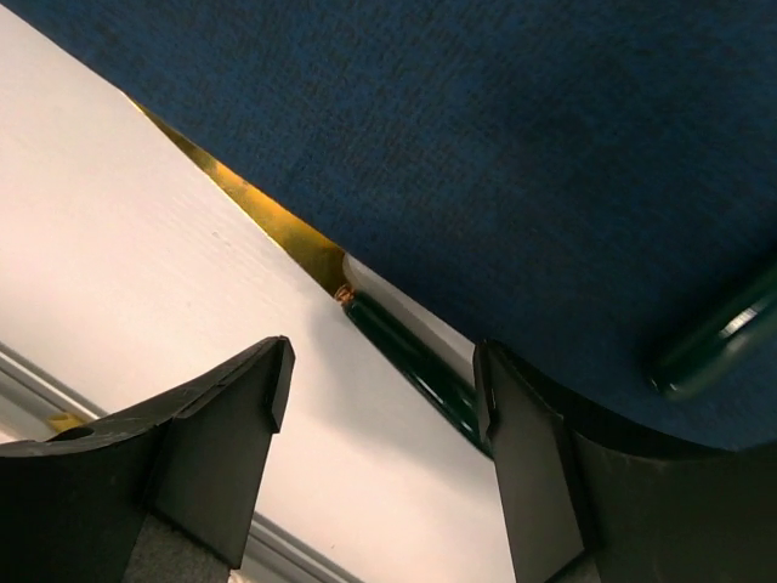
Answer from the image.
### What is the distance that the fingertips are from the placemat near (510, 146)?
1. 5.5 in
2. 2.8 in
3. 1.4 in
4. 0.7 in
2

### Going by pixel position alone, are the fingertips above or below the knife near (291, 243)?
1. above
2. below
2

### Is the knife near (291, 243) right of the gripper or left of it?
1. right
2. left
2

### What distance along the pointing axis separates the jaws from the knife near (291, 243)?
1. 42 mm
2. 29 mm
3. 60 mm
2

